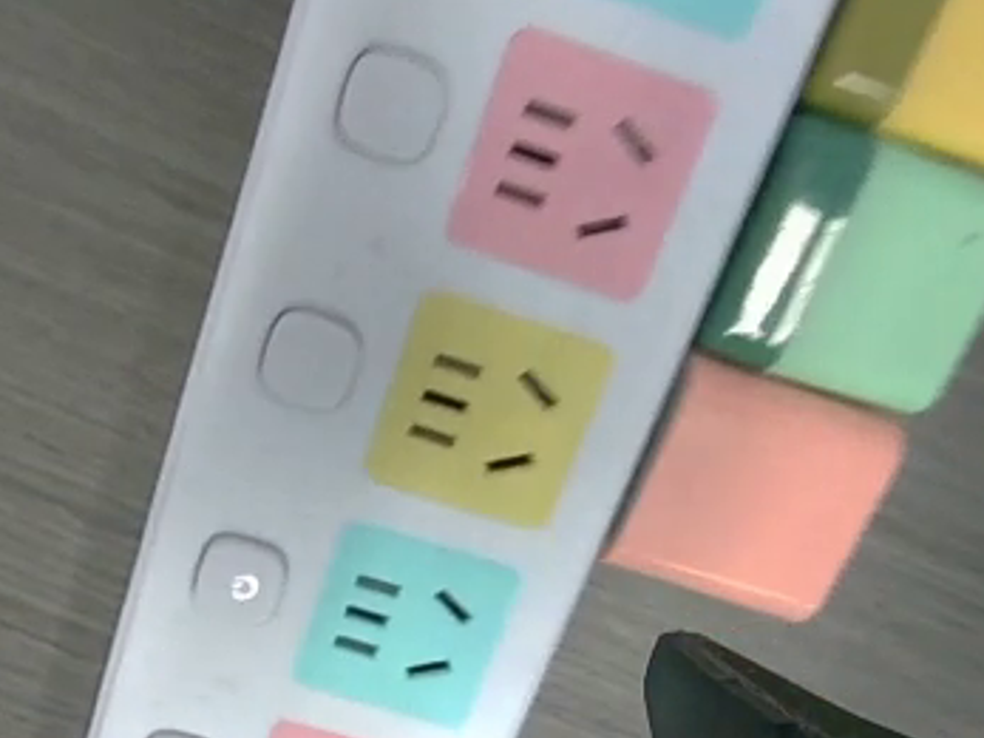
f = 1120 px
[INFO] fingertip-to-white power strip near column 551, row 43 lateral offset: Right by 0.035 meters.
[INFO] forward distance from fingertips along the gripper's axis to the white power strip near column 551, row 43: 0.081 meters.
